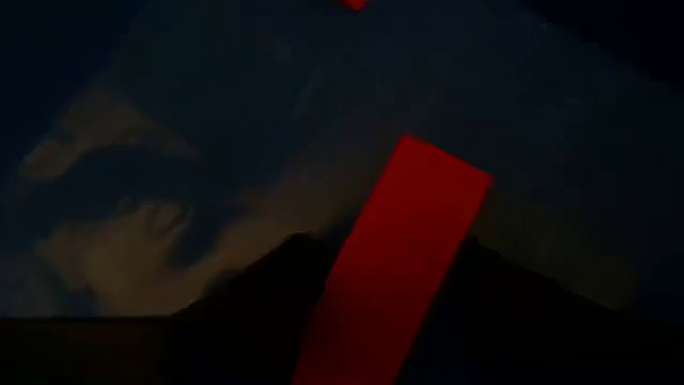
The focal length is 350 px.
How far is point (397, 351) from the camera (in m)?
0.095
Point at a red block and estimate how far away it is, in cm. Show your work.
Pixel: (419, 212)
Opposite edges: (339, 253), (431, 298)
Apparent size = sqrt((431 - 339)^2 + (298 - 253)^2) = 102 px
Actual size: about 2.8 cm
Depth = focal length * actual size / apparent size = 350 * 2.8 / 102 = 9.6 cm
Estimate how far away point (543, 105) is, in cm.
11.6
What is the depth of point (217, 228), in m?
0.120
